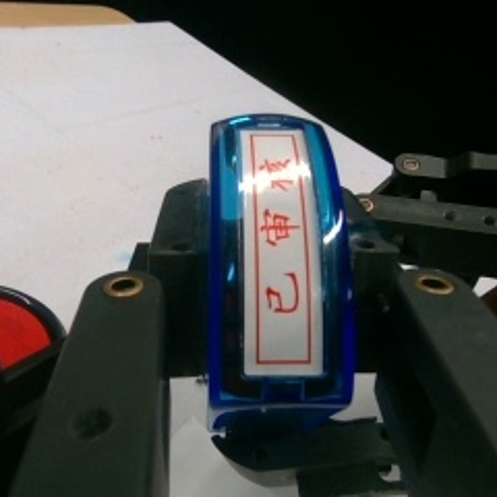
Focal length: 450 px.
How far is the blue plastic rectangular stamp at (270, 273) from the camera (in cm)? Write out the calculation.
Real size: about 2.5 cm
Edge pixels: (210, 273), (348, 273)
Size in pixels = 348 - 210 = 138 px
Distance = focal length * real size / size in pixels = 450 * 2.5 / 138 = 8.2 cm
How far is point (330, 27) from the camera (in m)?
0.584
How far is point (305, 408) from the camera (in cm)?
8.0
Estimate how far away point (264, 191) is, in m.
0.086
